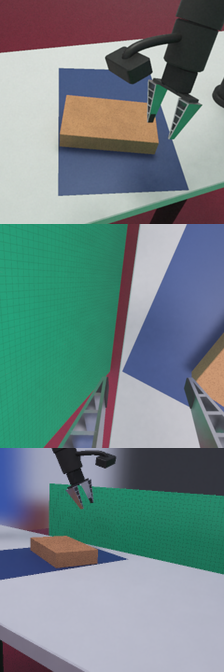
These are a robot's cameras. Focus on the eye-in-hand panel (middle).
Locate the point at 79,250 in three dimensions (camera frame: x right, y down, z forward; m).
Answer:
(-0.113, -0.296, 0.688)

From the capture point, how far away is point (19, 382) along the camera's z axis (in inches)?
22.06

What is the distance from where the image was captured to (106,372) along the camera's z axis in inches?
51.07

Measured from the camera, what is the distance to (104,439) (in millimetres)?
1537

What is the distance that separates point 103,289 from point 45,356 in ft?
1.51

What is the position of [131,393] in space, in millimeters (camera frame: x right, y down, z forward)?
(33, 95, 318)

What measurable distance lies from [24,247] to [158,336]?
0.40 meters

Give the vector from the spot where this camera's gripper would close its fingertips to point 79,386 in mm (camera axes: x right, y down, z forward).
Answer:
(-179, 202, 792)

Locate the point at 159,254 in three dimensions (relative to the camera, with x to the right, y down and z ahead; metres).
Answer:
(0.061, -0.104, 0.248)

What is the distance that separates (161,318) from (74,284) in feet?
1.67

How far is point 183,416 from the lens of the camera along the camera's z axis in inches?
11.61

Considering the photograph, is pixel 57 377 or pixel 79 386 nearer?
pixel 57 377

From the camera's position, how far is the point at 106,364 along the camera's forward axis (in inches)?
49.54

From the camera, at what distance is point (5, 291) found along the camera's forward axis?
45.5 centimetres

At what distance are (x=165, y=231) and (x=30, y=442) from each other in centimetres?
72.8

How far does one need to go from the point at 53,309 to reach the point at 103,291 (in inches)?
15.19

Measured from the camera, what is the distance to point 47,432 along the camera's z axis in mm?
757

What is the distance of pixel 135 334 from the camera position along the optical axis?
0.29 meters

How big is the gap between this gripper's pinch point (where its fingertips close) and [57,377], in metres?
0.65

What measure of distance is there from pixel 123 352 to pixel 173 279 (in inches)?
5.02

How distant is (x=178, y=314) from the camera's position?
0.26 meters
